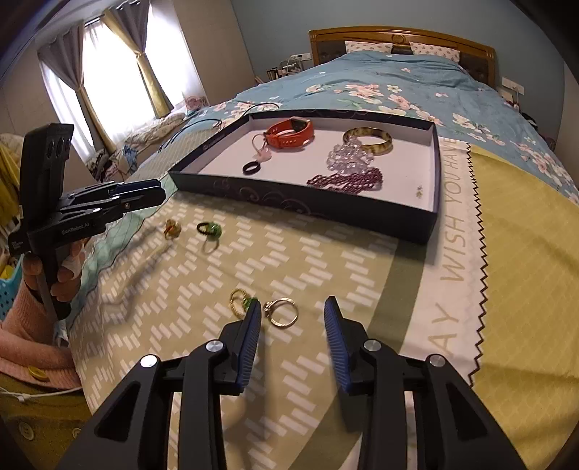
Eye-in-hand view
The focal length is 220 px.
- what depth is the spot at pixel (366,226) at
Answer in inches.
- Depth: 6.2 in.
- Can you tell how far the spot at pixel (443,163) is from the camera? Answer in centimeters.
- I'd estimate 19.6 cm.
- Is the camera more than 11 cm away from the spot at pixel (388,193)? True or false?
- True.
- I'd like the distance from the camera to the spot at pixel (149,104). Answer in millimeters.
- It's roughly 1709 mm from the lens.
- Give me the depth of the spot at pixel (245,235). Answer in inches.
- Around 7.3 in.
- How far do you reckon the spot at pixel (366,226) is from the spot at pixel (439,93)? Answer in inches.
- Close to 43.3 in.
